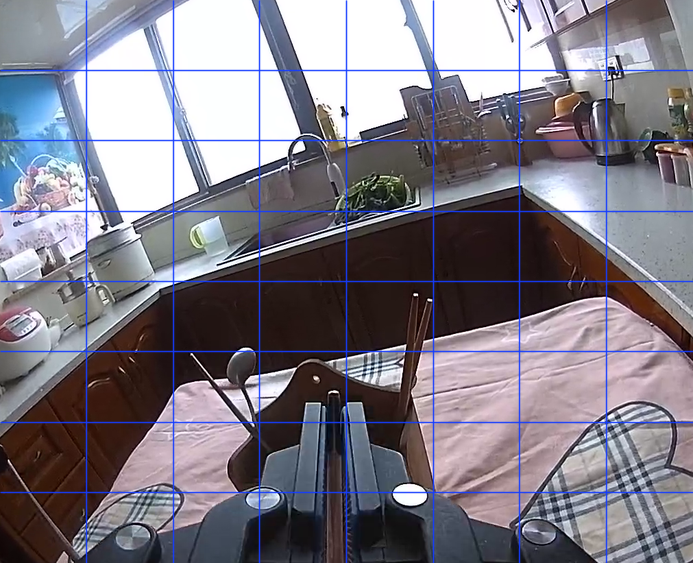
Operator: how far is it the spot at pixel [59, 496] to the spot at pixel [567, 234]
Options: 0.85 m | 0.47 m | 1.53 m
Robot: 1.53 m
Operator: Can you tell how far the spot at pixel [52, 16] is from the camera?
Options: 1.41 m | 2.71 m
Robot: 1.41 m
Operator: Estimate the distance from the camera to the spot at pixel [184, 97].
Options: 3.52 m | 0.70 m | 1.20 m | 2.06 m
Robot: 2.06 m
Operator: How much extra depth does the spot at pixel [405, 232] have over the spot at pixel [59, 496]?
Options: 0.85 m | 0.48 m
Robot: 0.48 m
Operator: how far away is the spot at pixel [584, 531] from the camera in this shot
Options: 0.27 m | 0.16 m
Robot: 0.27 m
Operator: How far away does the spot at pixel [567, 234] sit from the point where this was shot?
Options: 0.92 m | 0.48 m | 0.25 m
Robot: 0.92 m
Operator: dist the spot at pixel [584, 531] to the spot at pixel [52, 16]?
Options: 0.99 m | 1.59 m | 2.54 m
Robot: 2.54 m
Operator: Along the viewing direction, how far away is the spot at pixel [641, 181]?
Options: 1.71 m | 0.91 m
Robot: 0.91 m
